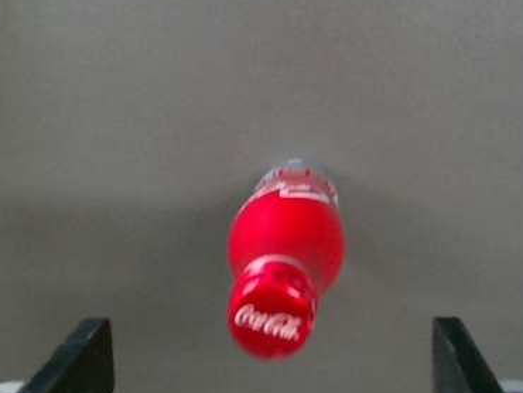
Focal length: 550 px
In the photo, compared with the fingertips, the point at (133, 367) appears lower.
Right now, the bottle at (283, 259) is 38 mm from the gripper tips.
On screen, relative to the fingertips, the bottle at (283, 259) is higher.
